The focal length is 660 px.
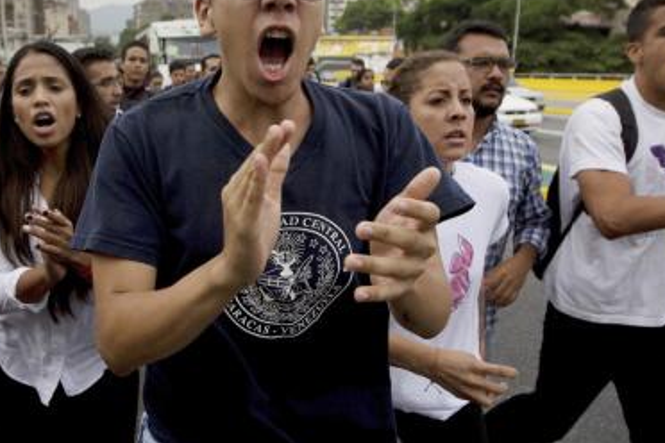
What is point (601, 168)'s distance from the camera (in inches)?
108

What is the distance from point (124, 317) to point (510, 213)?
2.35m

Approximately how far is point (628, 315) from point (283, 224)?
1781 mm

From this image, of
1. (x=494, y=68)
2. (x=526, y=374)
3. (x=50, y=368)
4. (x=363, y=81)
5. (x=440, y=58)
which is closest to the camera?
(x=50, y=368)

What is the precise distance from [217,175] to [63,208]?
52.8 inches

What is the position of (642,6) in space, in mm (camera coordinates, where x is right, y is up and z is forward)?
(1310, 934, 3072)

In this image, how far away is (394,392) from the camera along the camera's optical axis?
2150mm

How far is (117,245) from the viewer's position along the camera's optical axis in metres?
1.38

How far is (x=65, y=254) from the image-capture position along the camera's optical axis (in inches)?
87.4

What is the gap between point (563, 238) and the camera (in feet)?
9.85

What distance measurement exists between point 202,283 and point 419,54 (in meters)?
2.05

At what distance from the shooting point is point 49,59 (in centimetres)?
258

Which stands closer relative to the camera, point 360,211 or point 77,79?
point 360,211

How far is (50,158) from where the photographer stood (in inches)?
104

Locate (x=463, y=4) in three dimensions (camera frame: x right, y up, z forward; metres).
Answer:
(11.33, 19.55, 61.38)

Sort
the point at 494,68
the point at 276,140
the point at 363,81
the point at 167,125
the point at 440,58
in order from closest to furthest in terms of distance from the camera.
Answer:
the point at 276,140 → the point at 167,125 → the point at 440,58 → the point at 494,68 → the point at 363,81

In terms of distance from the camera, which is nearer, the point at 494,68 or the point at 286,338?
the point at 286,338

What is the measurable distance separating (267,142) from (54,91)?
5.51ft

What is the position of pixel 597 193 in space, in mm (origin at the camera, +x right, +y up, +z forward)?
(997, 109, 2722)

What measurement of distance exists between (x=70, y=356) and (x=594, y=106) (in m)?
2.34

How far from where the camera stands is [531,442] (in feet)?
9.97

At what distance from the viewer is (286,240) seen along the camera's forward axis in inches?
59.8
